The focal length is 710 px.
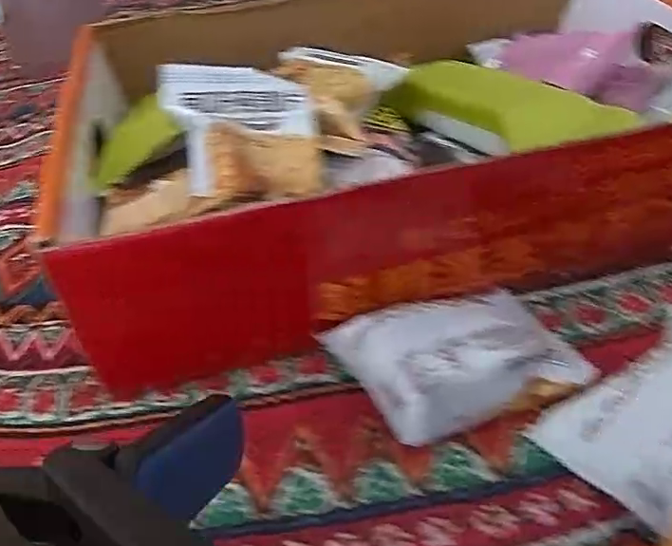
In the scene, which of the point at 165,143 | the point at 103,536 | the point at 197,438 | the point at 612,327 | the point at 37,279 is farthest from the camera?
the point at 37,279

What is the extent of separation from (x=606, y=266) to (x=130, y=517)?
24.1 cm

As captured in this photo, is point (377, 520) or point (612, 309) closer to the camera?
point (377, 520)

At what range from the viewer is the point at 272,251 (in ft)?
0.738

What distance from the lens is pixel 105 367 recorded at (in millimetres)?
241

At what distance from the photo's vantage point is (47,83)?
1.666 feet

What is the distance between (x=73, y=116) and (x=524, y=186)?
19.2 cm

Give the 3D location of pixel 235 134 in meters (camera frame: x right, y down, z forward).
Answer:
(-0.038, -0.050, 0.258)

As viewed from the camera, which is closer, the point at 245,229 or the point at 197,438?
the point at 197,438

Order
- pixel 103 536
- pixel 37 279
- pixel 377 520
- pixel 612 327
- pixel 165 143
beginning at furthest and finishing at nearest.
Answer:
1. pixel 37 279
2. pixel 165 143
3. pixel 612 327
4. pixel 377 520
5. pixel 103 536

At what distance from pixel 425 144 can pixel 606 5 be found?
0.192m

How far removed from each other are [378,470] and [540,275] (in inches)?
4.03

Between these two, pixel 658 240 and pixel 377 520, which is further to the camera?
pixel 658 240

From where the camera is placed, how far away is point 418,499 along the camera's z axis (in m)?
0.208

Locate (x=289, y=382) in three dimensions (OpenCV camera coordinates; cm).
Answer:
(-1.7, 3.9, 25.2)

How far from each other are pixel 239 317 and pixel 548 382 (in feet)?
0.344

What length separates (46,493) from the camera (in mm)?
88

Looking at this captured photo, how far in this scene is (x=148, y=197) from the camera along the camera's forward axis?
0.860 feet

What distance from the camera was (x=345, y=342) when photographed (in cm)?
23.6

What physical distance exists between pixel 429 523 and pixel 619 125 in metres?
0.166

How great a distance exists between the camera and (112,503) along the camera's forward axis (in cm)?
8.2

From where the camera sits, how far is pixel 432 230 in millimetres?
235

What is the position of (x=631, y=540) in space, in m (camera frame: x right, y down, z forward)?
(0.083, 0.080, 0.185)
